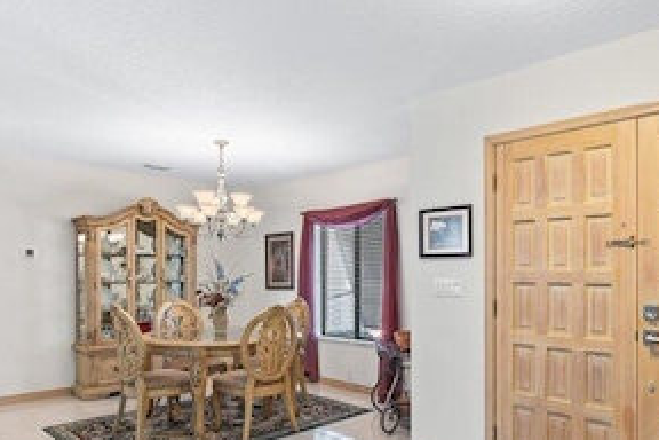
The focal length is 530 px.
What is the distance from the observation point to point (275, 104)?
373cm

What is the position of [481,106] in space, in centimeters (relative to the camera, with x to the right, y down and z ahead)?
(92, -64, 312)

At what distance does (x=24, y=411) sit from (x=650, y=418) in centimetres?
511

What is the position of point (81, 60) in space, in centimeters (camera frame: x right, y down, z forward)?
(-129, -81, 310)

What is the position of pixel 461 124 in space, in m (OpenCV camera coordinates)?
(0.83, -0.55, 3.22)

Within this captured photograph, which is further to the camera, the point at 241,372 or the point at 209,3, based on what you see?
the point at 241,372

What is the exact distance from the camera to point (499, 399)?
2832 mm

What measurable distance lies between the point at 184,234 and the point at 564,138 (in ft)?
15.1

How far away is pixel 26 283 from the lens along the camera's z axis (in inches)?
217

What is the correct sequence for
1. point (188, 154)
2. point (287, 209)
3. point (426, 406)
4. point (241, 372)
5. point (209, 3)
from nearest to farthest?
point (209, 3) < point (426, 406) < point (241, 372) < point (188, 154) < point (287, 209)

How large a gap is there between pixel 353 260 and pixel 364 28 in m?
3.60

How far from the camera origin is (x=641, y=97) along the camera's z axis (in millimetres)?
2443

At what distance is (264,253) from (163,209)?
1.37 metres

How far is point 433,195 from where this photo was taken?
3.31m

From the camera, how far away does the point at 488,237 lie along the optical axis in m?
2.97

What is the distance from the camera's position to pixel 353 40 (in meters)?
2.72

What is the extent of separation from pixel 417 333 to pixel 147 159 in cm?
343

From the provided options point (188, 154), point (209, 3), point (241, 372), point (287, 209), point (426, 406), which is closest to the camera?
point (209, 3)

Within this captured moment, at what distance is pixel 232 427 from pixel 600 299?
10.0 ft

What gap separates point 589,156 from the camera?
8.52ft

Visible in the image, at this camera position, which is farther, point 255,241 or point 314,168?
point 255,241

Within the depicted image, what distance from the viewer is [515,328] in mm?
2820

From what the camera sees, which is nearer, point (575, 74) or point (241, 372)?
point (575, 74)
